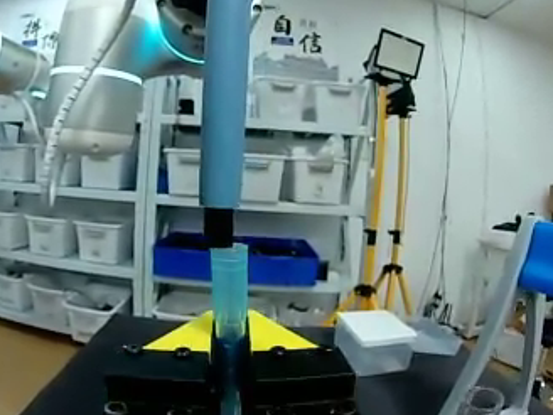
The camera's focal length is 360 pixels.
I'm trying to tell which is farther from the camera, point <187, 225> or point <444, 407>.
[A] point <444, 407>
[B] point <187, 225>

B

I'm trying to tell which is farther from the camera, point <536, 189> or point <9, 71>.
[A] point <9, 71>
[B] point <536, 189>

B

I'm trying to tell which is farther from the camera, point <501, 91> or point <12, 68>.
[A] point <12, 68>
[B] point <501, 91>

B

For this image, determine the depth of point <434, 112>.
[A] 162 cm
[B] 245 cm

B

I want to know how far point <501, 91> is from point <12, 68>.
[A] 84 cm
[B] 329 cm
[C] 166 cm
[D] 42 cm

B

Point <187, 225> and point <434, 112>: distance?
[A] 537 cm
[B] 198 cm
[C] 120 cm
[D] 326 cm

B

